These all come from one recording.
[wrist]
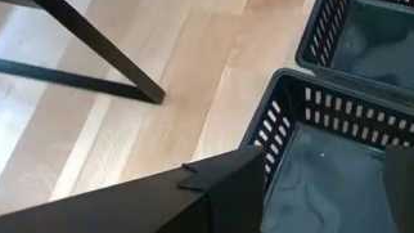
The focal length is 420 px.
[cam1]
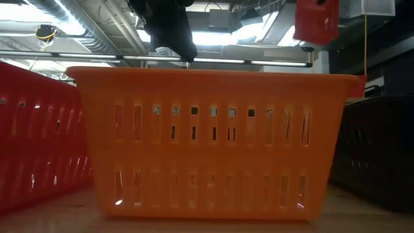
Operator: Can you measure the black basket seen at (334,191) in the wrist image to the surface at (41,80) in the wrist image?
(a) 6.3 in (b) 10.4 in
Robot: b
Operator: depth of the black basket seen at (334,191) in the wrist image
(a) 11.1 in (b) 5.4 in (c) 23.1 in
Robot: a
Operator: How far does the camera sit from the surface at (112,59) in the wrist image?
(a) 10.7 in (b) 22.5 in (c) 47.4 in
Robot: a
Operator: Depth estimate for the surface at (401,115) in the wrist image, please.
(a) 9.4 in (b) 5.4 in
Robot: a
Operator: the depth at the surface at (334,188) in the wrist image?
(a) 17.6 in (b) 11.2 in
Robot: b
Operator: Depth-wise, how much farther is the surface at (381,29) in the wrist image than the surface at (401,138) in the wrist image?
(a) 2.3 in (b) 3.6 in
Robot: a
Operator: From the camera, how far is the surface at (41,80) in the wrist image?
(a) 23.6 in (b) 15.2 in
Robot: b
